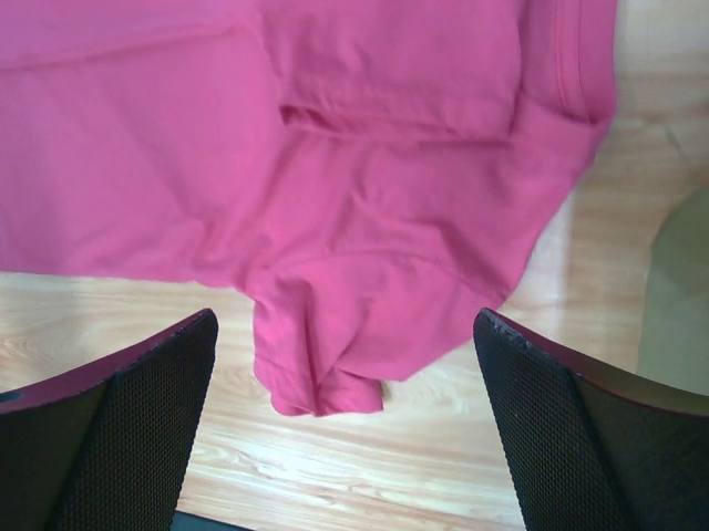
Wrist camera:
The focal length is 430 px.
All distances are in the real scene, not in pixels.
Q: What is the direct line distance between the spot at 459,396 and the spot at 435,269?
A: About 3.9 inches
Q: What is the direct line distance between the spot at 475,247 and the spot at 266,270?
A: About 6.0 inches
Q: What is the direct line distance between the spot at 186,349 and the spot at 108,305?
A: About 12.9 inches
